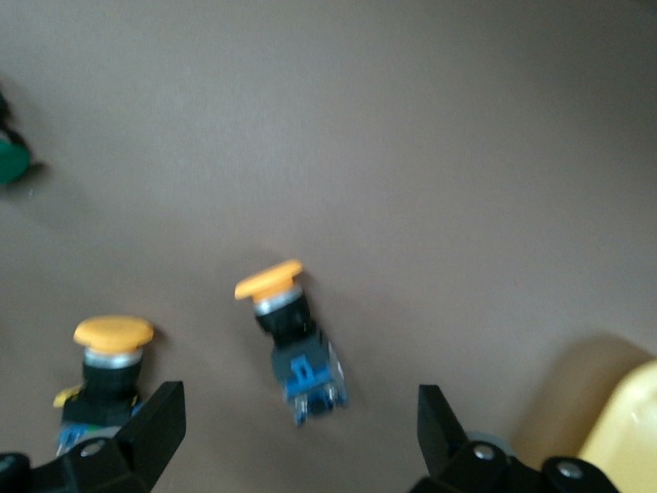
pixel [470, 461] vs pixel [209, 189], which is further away pixel [209, 189]
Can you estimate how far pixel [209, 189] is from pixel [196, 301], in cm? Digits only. 6.8
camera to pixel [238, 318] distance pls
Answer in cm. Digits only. 23.8
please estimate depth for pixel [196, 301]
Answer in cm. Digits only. 23.8
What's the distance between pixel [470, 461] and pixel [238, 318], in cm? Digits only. 16.5
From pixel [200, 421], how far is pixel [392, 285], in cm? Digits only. 14.1
